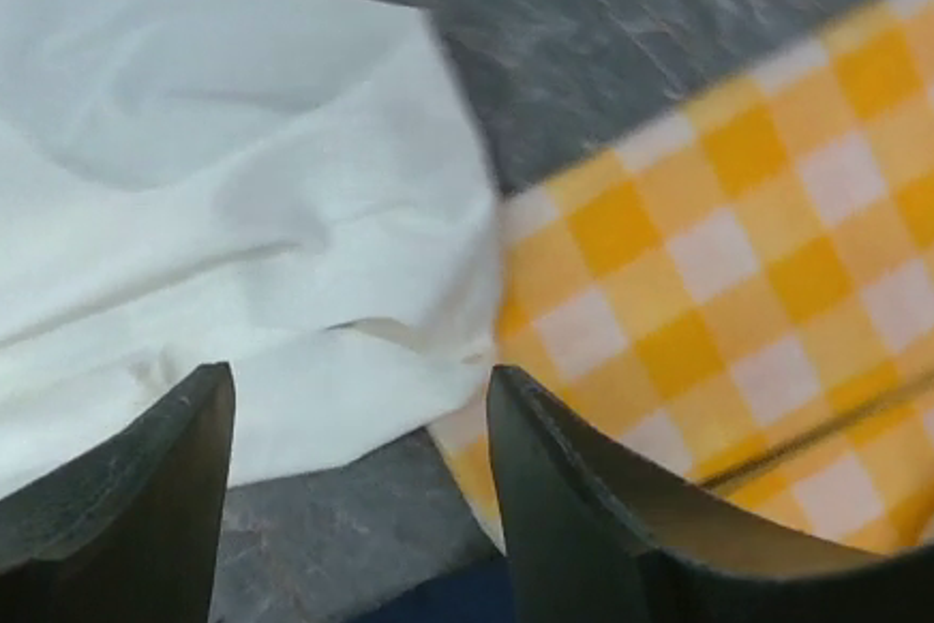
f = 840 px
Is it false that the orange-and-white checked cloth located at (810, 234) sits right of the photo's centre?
no
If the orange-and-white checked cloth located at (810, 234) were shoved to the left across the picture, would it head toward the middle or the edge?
the middle
